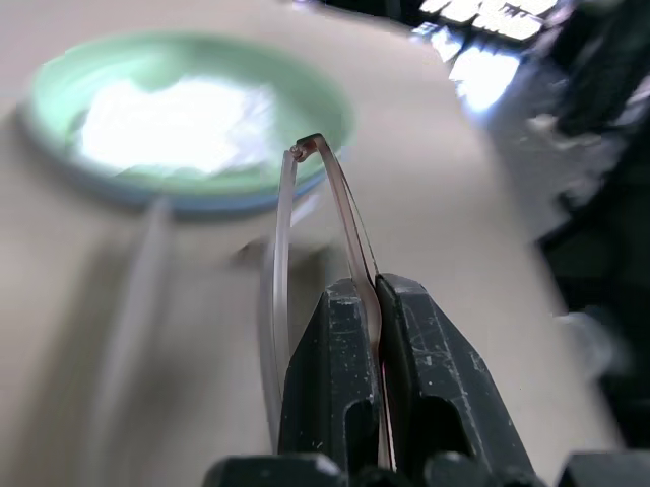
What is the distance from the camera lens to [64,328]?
0.165 metres

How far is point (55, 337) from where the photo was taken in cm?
16.2

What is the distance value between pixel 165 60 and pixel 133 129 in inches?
3.51

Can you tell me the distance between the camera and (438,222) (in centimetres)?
26.5

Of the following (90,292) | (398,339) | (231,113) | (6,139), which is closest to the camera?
(398,339)

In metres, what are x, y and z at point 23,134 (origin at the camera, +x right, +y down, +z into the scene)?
(-0.174, -0.064, 0.229)

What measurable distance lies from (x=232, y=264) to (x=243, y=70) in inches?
7.24

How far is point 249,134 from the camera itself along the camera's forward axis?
0.270m

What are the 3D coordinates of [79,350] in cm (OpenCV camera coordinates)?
(-9.9, 4.3, 16.1)

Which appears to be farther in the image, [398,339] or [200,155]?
[200,155]

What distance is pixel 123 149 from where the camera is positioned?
230 millimetres

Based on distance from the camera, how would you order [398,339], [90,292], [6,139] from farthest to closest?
1. [6,139]
2. [90,292]
3. [398,339]

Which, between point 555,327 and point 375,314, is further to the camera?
point 555,327

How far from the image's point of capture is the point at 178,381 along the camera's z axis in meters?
0.160

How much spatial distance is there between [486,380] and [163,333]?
144mm

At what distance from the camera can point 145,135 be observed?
0.243 metres

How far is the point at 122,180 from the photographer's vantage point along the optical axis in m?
0.202

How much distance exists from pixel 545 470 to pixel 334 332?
0.172 meters

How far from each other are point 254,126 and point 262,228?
93mm

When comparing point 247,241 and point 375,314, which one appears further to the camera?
point 247,241

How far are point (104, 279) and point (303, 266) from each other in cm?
9.3

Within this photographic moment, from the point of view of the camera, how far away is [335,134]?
0.272m

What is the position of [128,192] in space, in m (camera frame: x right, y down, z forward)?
(-0.101, -0.028, 0.206)
